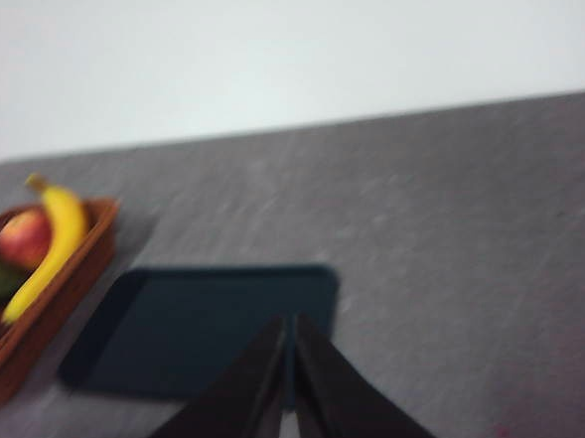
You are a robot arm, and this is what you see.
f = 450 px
### Relative to the hand, does the dark tray located at (x=210, y=327) fall on the left or right?
left

### I need the approach-axis distance from the fingertips to the dark tray located at (x=210, y=327).
~27.8 centimeters

